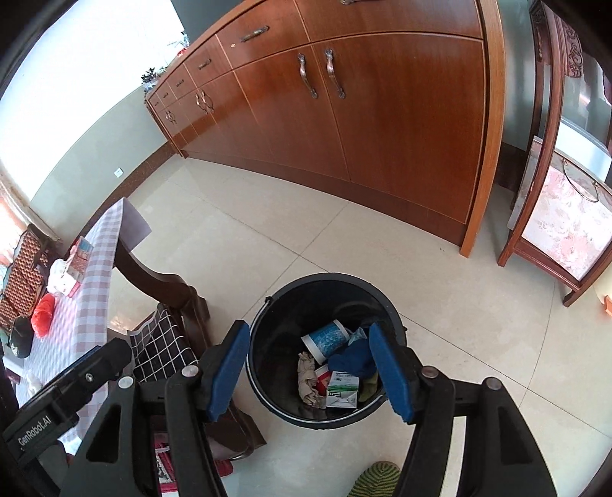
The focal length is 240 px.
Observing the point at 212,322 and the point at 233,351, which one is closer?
the point at 233,351

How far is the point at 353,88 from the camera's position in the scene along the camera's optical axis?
0.428m

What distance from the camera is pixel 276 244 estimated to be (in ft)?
2.684

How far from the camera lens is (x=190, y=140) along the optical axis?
143.0 cm

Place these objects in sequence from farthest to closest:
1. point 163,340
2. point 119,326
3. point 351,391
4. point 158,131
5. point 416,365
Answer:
point 158,131 > point 119,326 > point 163,340 > point 351,391 > point 416,365

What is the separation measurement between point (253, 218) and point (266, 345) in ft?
2.168

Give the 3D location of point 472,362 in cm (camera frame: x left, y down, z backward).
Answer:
(-39.0, 23.4, -42.1)

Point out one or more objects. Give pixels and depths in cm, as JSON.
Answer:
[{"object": "bin", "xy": [275, 397], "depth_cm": 32.5}, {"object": "black grid cushion", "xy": [160, 351], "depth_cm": 53.9}, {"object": "dark chair", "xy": [168, 286], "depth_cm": 58.8}]

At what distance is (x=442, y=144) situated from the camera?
0.395 meters

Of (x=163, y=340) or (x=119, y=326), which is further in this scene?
(x=119, y=326)

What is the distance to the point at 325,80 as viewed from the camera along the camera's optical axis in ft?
1.483

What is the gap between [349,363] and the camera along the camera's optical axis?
1.378ft

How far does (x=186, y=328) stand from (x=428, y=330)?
65.6 cm

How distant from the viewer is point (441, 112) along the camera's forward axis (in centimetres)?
33.8

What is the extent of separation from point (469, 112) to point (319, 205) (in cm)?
63.2

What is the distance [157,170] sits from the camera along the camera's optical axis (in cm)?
209.6

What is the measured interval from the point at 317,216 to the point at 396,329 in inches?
23.80

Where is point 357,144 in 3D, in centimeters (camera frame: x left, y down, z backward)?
(-13.4, -32.4, -57.1)
